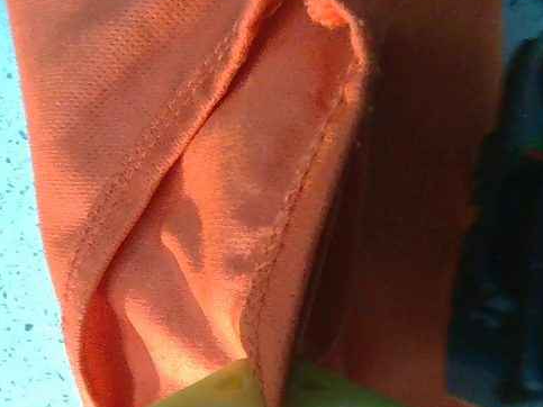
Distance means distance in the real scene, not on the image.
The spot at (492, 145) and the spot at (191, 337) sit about 94 millimetres from each other.
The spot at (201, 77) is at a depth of 124 millimetres.
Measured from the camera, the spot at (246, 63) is 121 millimetres away.
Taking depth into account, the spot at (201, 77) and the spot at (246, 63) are 13 millimetres apart.
